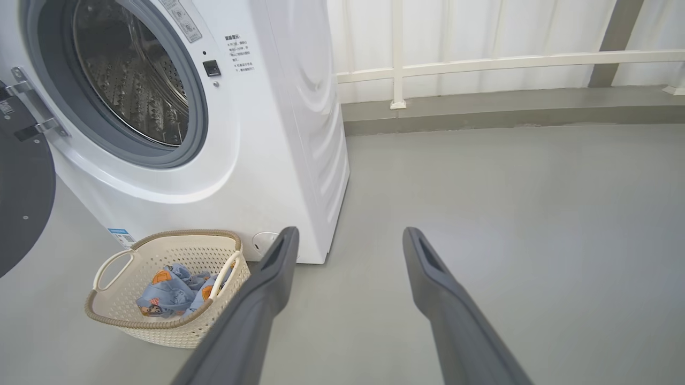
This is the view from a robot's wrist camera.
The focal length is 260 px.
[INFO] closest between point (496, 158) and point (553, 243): point (553, 243)
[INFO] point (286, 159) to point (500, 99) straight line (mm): 1098
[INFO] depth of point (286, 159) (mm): 437
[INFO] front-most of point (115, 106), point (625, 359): point (625, 359)
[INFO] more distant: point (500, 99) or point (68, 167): point (500, 99)
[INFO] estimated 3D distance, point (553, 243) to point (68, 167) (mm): 1060
